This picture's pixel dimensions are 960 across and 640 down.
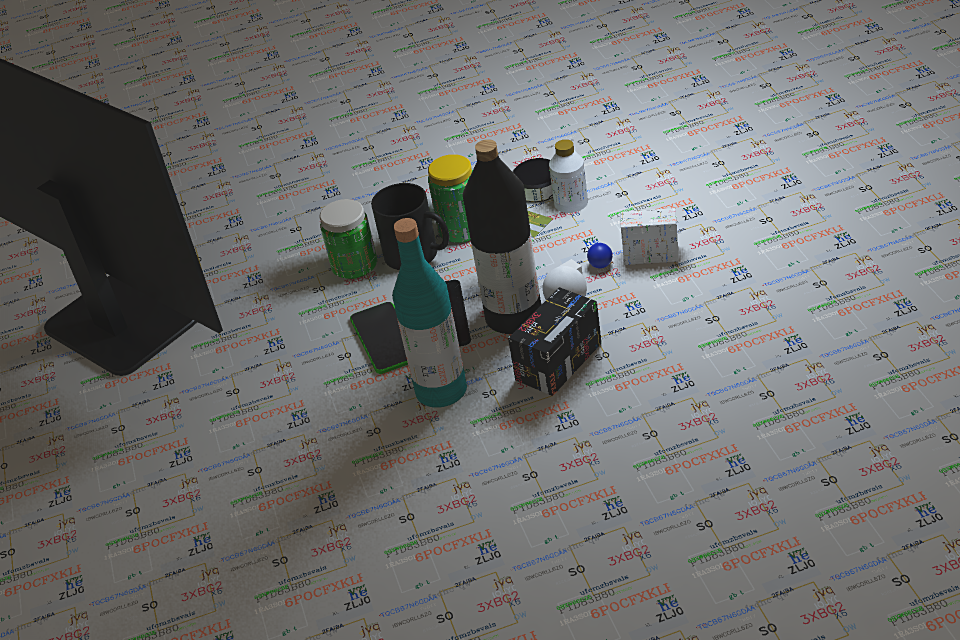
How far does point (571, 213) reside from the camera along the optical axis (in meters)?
2.307

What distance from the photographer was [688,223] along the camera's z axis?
224.5 cm

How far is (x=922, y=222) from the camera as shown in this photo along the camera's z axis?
2166 millimetres

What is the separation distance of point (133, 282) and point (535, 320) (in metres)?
0.611

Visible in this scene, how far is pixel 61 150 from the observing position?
1996 millimetres

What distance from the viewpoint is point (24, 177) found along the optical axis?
7.043ft

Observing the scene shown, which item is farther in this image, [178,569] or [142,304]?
[142,304]

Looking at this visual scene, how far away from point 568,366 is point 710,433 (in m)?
0.229

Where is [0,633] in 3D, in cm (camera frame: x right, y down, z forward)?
(-61.7, 40.4, 181.1)

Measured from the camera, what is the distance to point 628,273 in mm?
2173

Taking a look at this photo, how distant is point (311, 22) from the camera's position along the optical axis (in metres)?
2.915

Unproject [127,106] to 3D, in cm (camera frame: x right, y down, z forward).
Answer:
(-69.2, -41.9, 276.4)

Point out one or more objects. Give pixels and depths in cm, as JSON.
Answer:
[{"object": "mug", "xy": [401, 207], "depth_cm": 227.7}, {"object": "bottle", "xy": [426, 324], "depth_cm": 190.6}]

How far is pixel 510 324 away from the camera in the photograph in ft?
6.869

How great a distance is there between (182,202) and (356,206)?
1.411ft

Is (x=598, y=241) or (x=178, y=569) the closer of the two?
(x=178, y=569)

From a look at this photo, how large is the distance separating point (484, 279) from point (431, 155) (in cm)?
50.3

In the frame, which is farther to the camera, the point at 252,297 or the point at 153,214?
the point at 252,297
